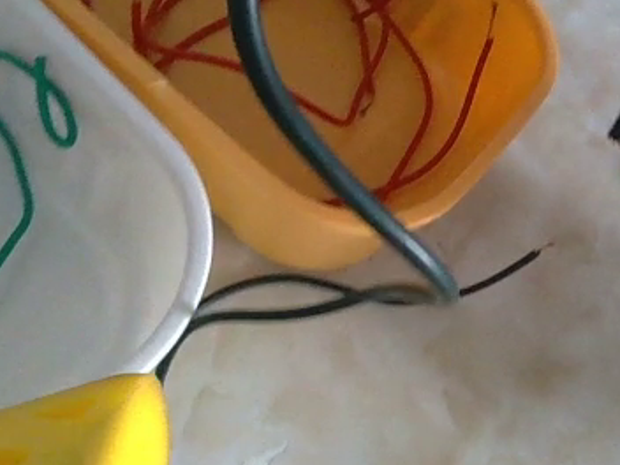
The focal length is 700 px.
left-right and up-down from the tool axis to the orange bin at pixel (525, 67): right: 52 mm, down: 22 mm
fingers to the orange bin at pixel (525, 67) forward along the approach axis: 214 mm
